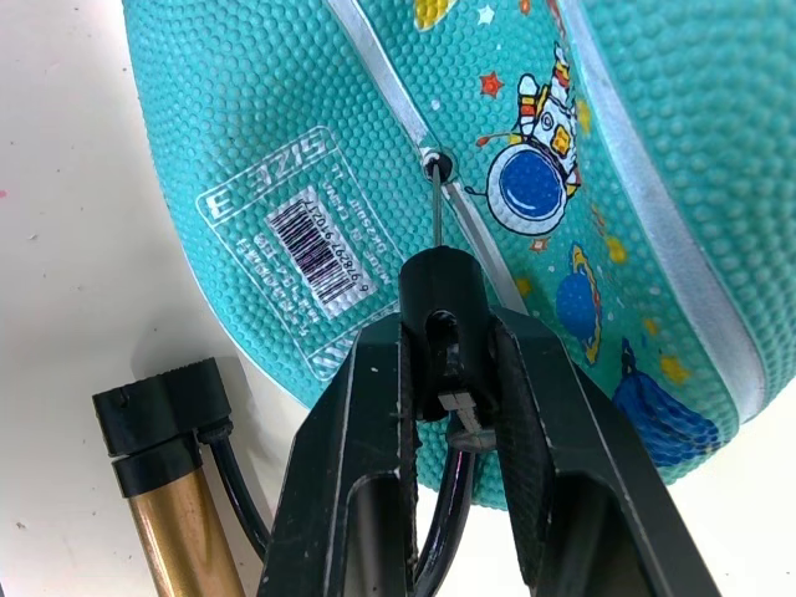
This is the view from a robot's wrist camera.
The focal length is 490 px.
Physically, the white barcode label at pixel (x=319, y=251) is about three centimetres in length.
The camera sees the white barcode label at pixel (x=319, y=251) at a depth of twelve centimetres.
